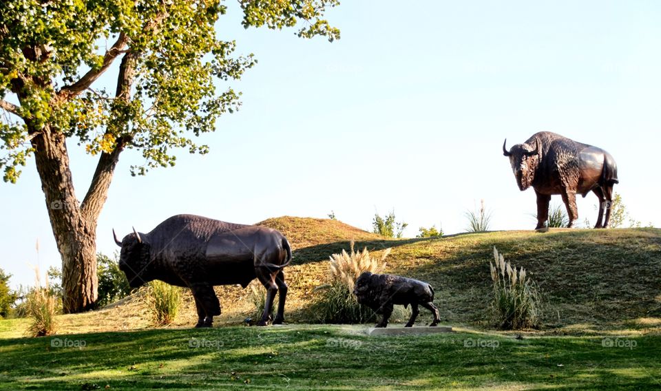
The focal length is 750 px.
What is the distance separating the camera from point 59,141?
19.4 m

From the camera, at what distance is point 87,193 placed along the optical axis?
20281 millimetres

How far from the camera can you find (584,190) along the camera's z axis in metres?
21.3

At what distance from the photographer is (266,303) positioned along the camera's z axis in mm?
12516

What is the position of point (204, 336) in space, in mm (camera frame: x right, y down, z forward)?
(-1999, 2251, 11922)

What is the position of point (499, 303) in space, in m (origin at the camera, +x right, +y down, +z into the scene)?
(3.17, 2.02, 14.08)

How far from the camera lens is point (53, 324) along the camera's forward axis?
15.1 m

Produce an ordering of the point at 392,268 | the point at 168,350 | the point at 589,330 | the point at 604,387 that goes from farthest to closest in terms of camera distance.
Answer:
the point at 392,268 → the point at 589,330 → the point at 168,350 → the point at 604,387

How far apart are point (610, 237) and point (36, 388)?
15.5 meters

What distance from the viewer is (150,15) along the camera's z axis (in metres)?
18.8

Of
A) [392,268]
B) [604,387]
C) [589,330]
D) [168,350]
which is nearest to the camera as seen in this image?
[604,387]

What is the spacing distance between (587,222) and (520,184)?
746 centimetres

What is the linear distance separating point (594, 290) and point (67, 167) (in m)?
13.4

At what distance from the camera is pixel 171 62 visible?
20016mm

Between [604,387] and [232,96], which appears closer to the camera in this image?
[604,387]

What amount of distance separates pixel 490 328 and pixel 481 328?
0.19 metres

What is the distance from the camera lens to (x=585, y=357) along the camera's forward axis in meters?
11.2

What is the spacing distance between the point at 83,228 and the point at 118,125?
9.38ft

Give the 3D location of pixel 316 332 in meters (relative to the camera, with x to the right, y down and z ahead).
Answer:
(-0.23, 2.21, 12.09)

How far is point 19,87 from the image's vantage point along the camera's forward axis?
18391mm

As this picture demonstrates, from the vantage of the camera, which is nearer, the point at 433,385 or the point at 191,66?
the point at 433,385

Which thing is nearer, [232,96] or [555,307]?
[555,307]

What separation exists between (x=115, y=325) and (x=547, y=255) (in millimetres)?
10638
